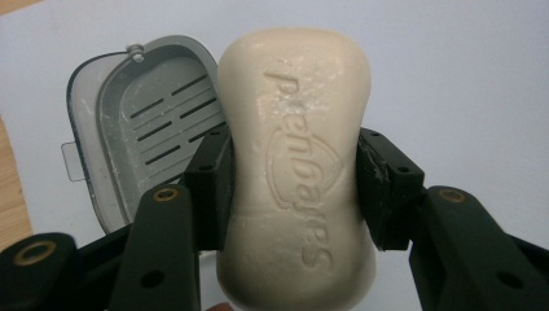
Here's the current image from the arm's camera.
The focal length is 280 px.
For the spot at (214, 283) and the cream soap bar at pixel (298, 175), which is farther from the camera? Tell me briefly.

the spot at (214, 283)

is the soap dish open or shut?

open

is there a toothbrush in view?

no

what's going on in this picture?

a black gripper is holding a cream bar of soap above a white surface, with a grey slotted soap dish beside it.

